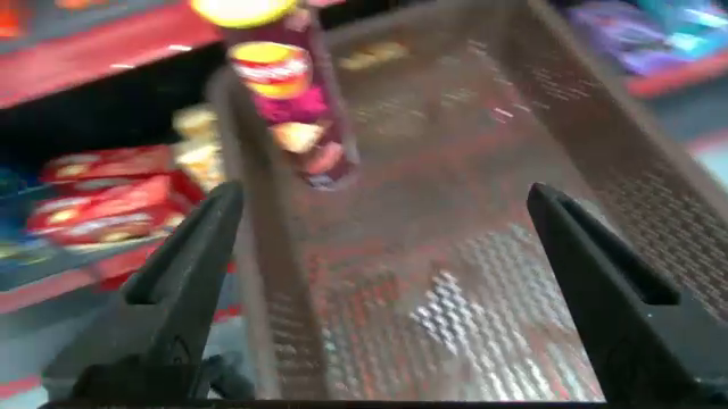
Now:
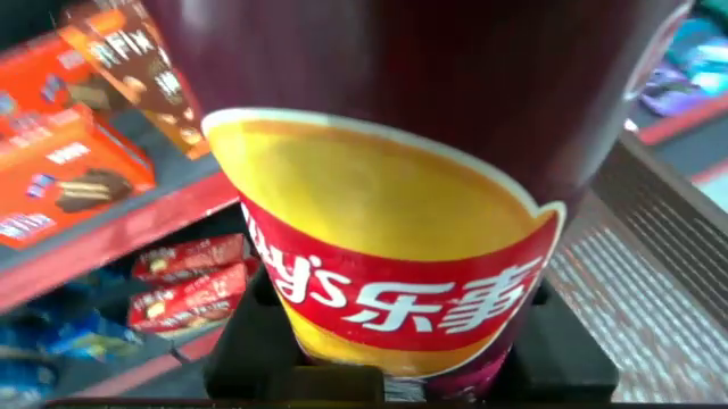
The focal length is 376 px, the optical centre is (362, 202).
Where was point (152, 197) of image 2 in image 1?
[17, 45]
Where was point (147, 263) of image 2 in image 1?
[62, 166]
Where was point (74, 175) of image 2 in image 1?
out of view
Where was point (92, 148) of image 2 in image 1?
out of view
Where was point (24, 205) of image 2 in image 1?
out of view
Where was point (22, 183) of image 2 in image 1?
out of view
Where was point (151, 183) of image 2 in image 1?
[17, 26]
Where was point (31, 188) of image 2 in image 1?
out of view
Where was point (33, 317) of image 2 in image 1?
out of view
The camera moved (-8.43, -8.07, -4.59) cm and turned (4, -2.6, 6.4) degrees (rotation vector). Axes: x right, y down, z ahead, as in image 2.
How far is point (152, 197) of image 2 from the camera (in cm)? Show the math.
Match in image 1: (17, 45)
Lens distortion: small
With the camera's turn undone = (17, 45) rotated by (-4, 2.6, -6.4) degrees = (41, 116)
Parallax in x = 41 - 152 = -111 px
Pixels from centre = 41 - 362 = -321 px
Depth = (focal length · move right - pixels from centre · move ahead) / parallax = (376 · (-8.43) - (-321) · (-4.59)) / (-111) = (-3169.68 - 1473.39) / (-111) = -4643.07 / (-111) = 41.8 cm
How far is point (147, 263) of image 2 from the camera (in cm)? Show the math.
Match in image 1: (62, 166)
Lens distortion: small
With the camera's turn undone = (62, 166) rotated by (-4, 2.6, -6.4) degrees = (89, 225)
Parallax in x = 89 - 147 = -58 px
Pixels from centre = 89 - 362 = -273 px
Depth = (focal length · move right - pixels from centre · move ahead) / parallax = (376 · (-8.43) - (-273) · (-4.59)) / (-58) = (-3169.68 - 1253.07) / (-58) = -4422.75 / (-58) = 76.3 cm
